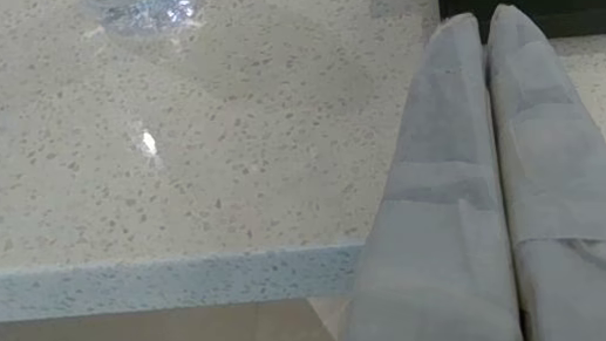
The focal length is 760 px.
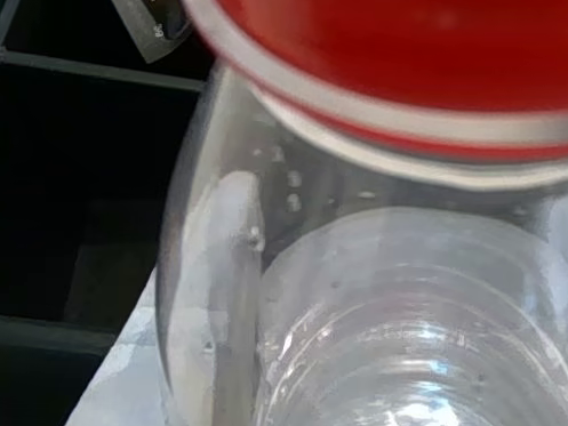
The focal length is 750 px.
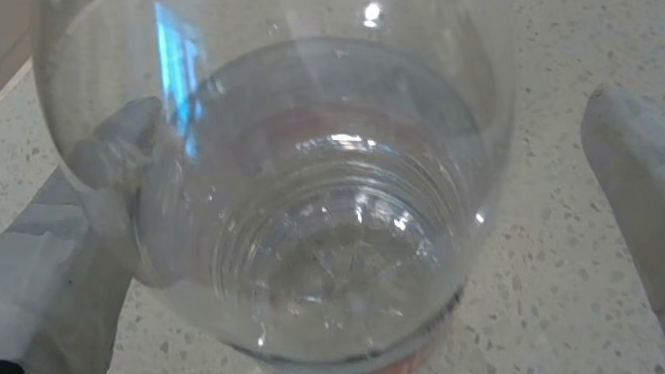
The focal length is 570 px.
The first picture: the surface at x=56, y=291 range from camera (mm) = 353
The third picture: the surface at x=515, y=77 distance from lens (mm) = 253
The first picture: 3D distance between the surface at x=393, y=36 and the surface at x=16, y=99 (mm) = 194
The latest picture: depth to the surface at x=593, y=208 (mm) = 223
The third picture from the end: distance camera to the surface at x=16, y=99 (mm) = 413
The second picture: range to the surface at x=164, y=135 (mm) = 243
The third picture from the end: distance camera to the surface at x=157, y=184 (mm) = 359
